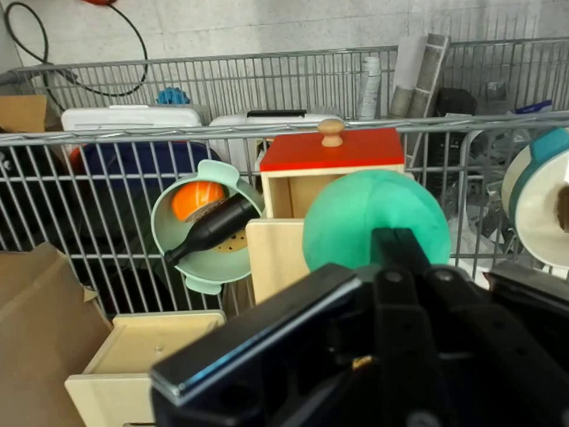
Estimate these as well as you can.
**Question:** which one is more distant the point at <247, 38> or the point at <167, 347>
**Answer:** point at <247, 38>

**Question:** which one is more distant the point at <288, 93> or the point at <286, 258>
**Answer:** point at <288, 93>

**Question:** which one is more distant the point at <11, 272> or the point at <505, 361>
**Answer:** point at <11, 272>

